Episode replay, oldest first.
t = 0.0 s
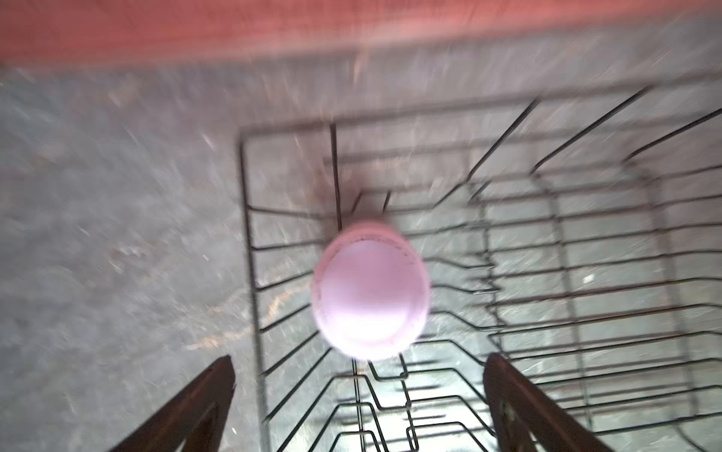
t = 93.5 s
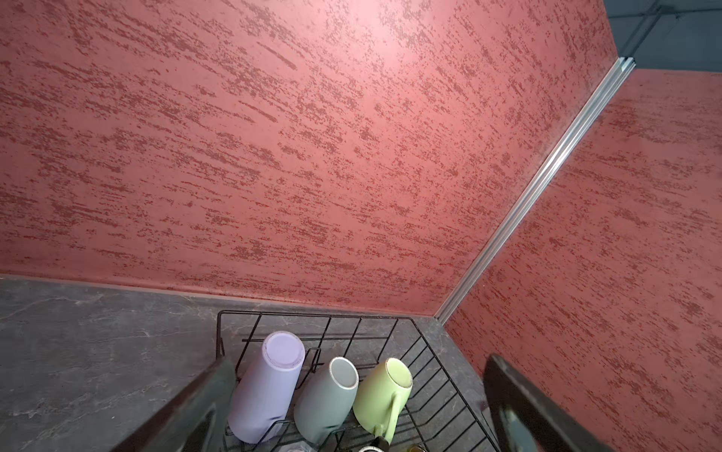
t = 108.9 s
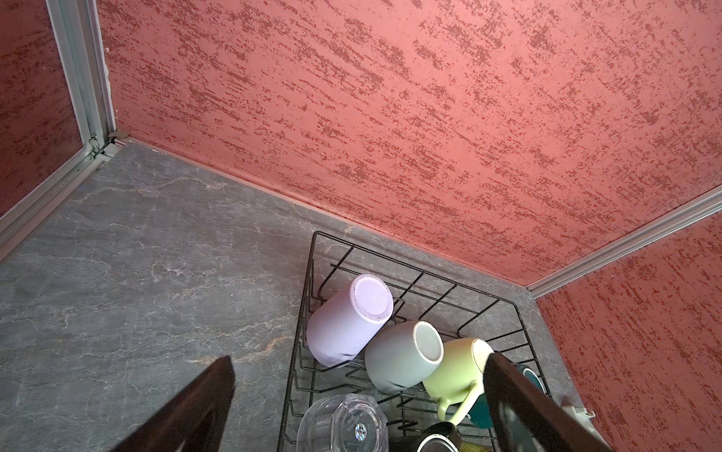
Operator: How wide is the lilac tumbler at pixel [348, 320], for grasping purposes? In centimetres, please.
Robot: 7.0 cm
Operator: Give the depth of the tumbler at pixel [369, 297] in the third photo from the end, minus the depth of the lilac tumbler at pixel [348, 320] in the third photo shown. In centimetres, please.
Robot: -17.6 cm
